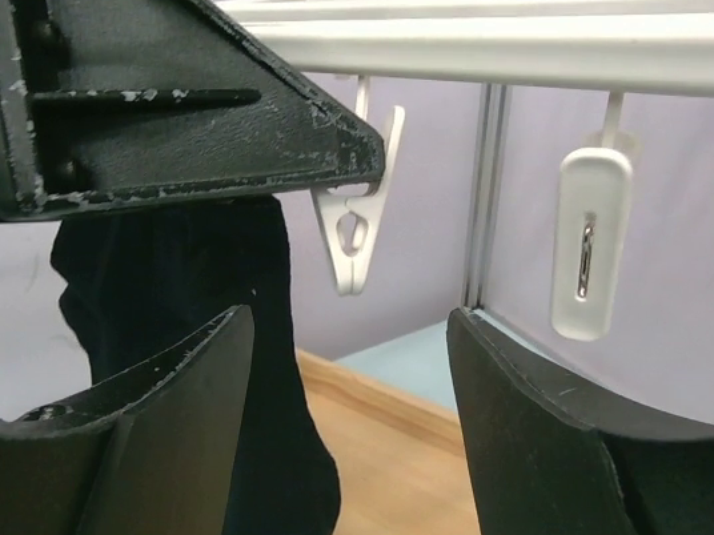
Tell me how far into the scene pixel <185, 245> sits, measured from the camera. Measure in cm. Answer in JSON.
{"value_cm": 20.6}
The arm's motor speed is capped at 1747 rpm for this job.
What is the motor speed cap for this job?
The motor speed is capped at 1747 rpm.
From where this photo was taken, how far away is the point near <275, 430>? Measure in cm. Answer in JSON.
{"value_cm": 23.1}
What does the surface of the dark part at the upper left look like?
It is black with scuffed, chipped edges where paler material shows through.
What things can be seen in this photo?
There are white clips, white rails, dark gripper parts, a black piece of fabric, a wooden surface and pale wall panels with a metal post.
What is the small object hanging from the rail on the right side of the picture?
It is a white clothespin-style clip, seen from its flat face.
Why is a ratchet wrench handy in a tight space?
It can keep turning a fastener with short back-and-forth swings, without being lifted off and refitted each time.
